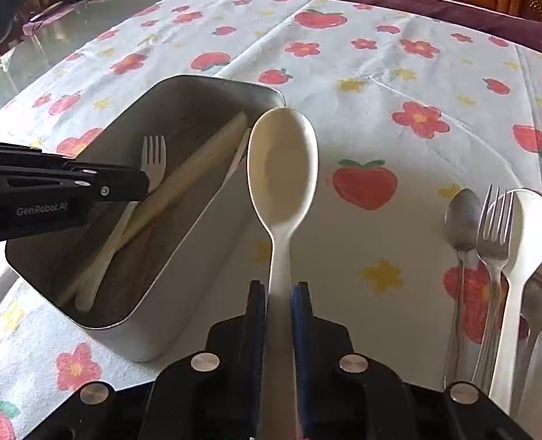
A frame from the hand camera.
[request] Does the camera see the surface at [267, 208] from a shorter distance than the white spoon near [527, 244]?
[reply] Yes
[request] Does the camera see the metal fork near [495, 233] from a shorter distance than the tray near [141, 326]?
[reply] No
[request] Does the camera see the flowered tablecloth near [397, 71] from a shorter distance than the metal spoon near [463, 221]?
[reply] No
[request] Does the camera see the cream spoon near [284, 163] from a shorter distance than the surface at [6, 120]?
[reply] Yes
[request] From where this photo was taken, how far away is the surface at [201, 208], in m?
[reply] 0.261
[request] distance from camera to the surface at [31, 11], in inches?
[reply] 47.0
